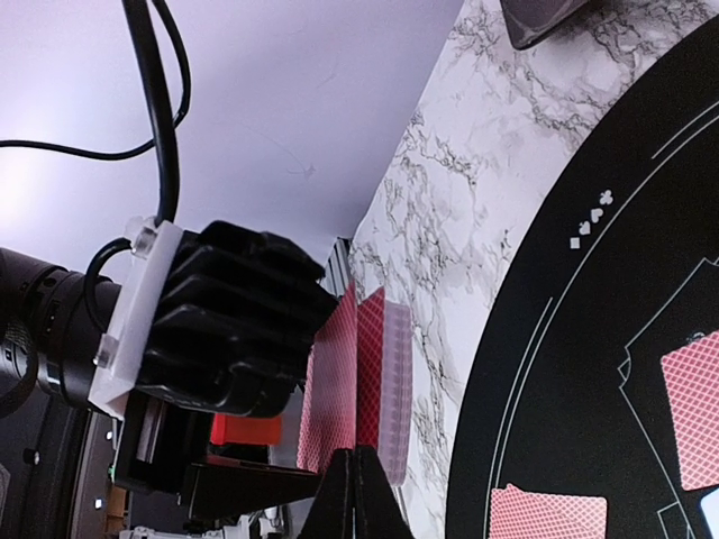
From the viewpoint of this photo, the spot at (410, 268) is 39 cm away.
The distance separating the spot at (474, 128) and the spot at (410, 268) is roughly 15 cm.
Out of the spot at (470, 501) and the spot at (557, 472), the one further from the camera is the spot at (470, 501).
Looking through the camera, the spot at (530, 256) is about 23 cm away.
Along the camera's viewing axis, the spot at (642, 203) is 16 cm out.
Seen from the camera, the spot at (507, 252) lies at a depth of 26 cm.
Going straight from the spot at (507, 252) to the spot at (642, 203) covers 11 cm.
